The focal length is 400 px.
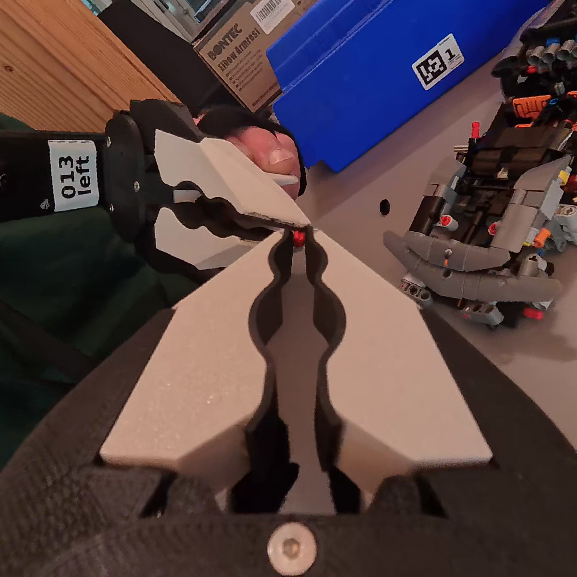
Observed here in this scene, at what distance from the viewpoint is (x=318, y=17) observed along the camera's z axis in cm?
48.7

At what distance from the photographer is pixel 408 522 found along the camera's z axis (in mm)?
53

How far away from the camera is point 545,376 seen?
0.191 meters

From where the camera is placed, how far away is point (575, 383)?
0.595 ft

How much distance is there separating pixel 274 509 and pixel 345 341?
0.674 ft

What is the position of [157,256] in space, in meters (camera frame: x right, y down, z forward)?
(-0.073, -0.018, 0.228)

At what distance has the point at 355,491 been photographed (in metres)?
0.220

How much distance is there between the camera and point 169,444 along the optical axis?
0.220ft

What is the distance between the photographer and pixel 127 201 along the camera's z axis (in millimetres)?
234

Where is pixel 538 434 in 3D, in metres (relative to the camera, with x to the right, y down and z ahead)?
(0.042, 0.024, 0.068)

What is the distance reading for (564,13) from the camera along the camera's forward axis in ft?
0.758

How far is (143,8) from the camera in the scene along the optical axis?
4.378 metres

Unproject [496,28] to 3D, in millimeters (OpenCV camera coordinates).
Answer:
(182, -228, 337)
